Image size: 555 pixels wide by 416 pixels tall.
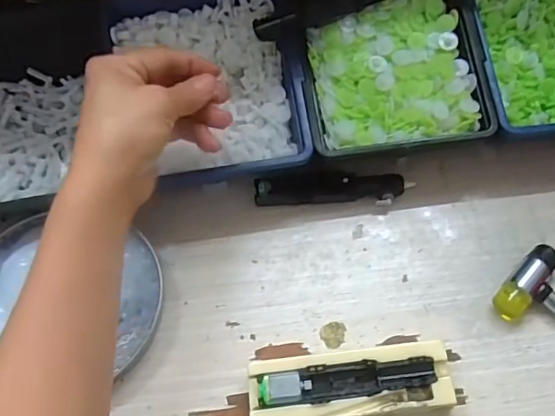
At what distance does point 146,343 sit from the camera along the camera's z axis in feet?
1.29

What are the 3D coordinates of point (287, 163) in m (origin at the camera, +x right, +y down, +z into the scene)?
(0.008, -0.033, 0.405)

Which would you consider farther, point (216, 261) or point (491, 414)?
point (216, 261)

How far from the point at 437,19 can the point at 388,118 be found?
0.327ft

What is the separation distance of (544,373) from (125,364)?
0.30 m

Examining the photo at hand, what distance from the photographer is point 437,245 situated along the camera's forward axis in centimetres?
41.4

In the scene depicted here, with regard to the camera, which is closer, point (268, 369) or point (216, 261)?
point (268, 369)

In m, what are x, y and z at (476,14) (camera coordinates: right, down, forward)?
(0.166, -0.161, 0.439)

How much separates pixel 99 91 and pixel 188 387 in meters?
0.21

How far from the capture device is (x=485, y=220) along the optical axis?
42.1 centimetres

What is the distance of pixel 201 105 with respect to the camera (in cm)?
35.1

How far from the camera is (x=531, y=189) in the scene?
44.0 centimetres

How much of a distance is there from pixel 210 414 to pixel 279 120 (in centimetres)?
22.5

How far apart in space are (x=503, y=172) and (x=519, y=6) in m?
0.14

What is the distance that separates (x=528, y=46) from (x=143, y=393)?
41.9 centimetres

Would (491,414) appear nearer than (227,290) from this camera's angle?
Yes

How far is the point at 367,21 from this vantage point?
44.5 cm

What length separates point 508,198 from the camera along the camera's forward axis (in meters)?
0.43

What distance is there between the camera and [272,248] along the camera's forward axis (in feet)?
1.38

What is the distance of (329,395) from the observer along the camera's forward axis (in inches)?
13.62

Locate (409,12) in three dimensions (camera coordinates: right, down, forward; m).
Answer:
(0.111, -0.164, 0.447)
